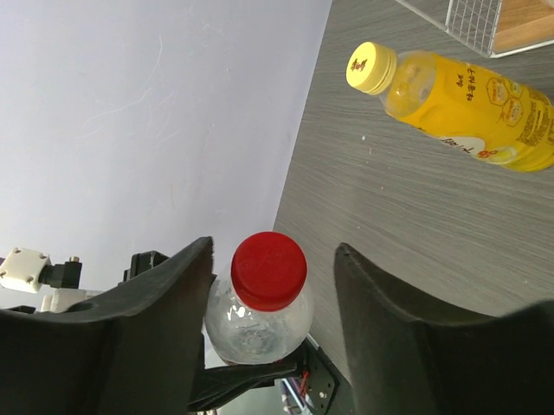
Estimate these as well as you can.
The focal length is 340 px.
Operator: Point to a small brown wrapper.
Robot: I can't find the small brown wrapper in this picture.
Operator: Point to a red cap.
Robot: 268,270
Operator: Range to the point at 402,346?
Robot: 66 mm.
